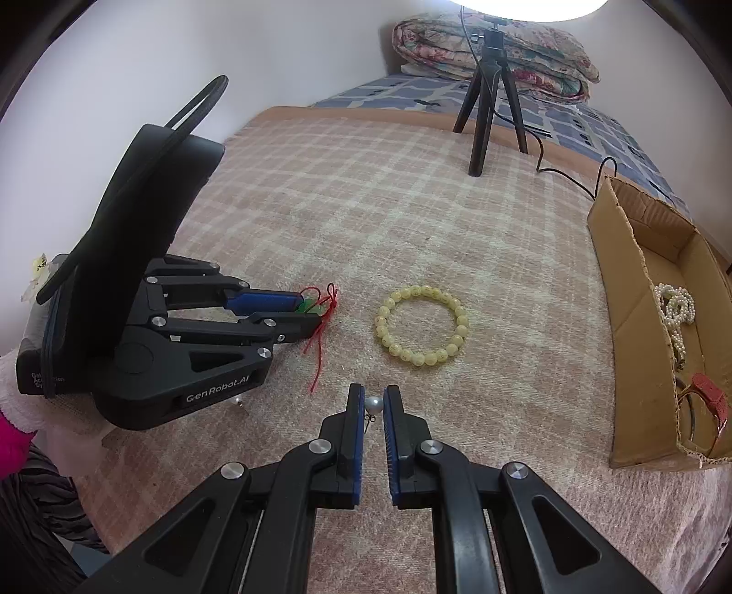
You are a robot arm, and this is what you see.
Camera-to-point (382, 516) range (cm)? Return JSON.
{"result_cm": 12.2}

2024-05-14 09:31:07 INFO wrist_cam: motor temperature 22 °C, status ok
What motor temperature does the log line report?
22 °C

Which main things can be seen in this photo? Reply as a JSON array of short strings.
["black grippers", "beaded bracelet", "red string", "cardboard box", "pearl-like bead strand", "black tripod", "lamp", "folded floral bedding", "checked cloth"]

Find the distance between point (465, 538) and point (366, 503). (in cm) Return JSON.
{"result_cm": 10.3}

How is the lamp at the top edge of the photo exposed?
The lamp is overexposed and looks like a plain bright white shape.

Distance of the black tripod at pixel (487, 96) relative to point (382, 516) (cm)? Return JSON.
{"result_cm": 40.0}

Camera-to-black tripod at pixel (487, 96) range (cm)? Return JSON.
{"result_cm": 22.9}

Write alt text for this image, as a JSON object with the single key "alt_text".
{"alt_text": "Two black grippers work over a checked cloth with a pale beaded bracelet on it, beside an open cardboard box of jewelry."}

